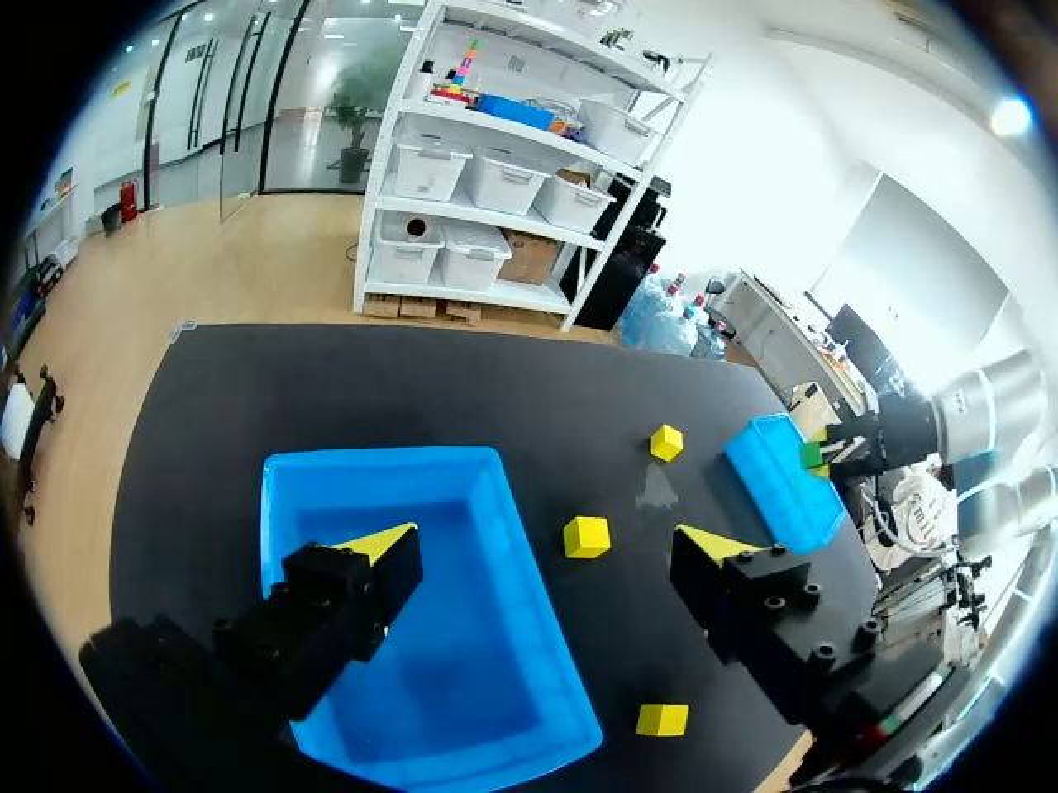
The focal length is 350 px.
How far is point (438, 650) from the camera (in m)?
0.20
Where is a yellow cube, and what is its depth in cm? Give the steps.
Pixel: (586, 536)
Opposite edges: (564, 536), (609, 536)
Span in the image = 609 - 564 = 45 px
Physical span ≈ 4.0 cm
Depth = focal length * physical span / span in the image = 350 * 4.0 / 45 = 31.1 cm
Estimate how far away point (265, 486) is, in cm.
16.7
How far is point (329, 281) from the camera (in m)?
1.47
